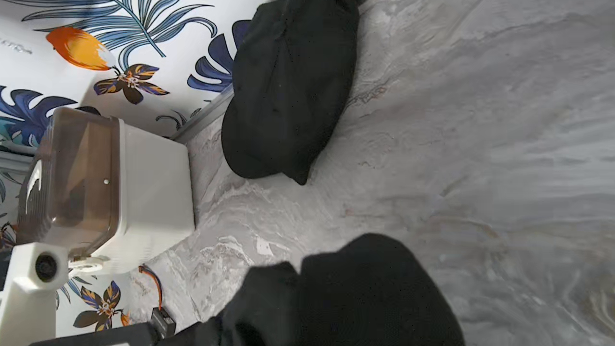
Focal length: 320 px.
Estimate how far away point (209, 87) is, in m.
0.56
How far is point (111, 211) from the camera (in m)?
0.46
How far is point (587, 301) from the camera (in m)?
0.21
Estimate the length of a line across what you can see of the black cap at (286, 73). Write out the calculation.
True span ≈ 13.0 cm
Endpoints: (234, 63), (350, 85)
Span in the image = √((350 - 234)² + (85 - 63)²) = 118 px
